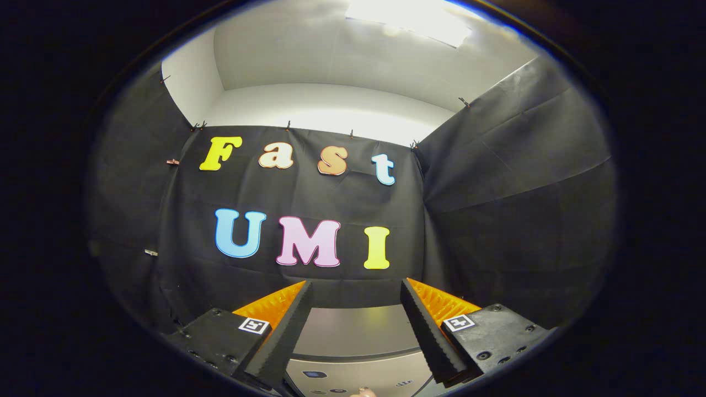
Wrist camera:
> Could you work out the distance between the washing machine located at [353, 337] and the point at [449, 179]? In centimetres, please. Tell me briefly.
About 107.6 cm.
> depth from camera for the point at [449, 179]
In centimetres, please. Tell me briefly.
I'd estimate 102.7 cm.
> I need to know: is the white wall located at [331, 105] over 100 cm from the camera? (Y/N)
Y
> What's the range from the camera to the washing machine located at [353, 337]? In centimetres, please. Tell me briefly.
Around 29.1 cm.
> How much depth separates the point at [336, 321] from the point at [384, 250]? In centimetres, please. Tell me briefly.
The point at [384, 250] is 70.2 cm farther back.
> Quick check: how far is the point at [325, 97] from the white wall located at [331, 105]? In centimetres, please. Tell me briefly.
Close to 17.8 cm.
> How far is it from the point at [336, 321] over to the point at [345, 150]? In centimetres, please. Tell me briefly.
Just about 123.5 cm.
